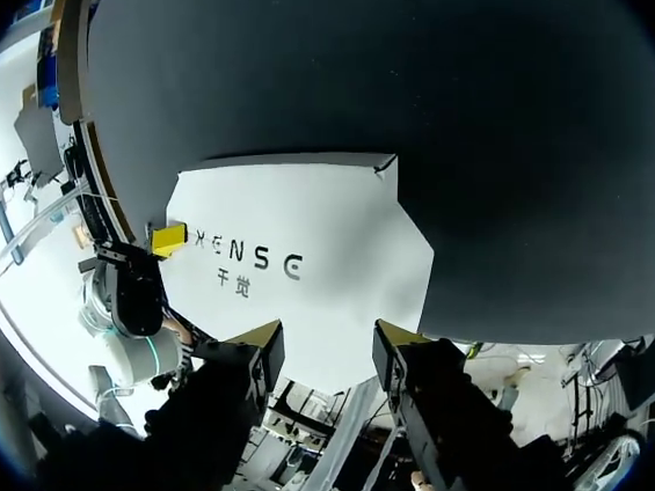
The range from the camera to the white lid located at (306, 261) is 14.0 cm.
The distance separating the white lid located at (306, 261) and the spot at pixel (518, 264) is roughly 15.8 cm.
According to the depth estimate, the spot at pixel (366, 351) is 12.3 cm from the camera.
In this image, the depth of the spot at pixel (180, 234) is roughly 19.4 cm.
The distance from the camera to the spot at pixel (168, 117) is 22.1 cm.
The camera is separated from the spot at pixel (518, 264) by 14.5 cm.
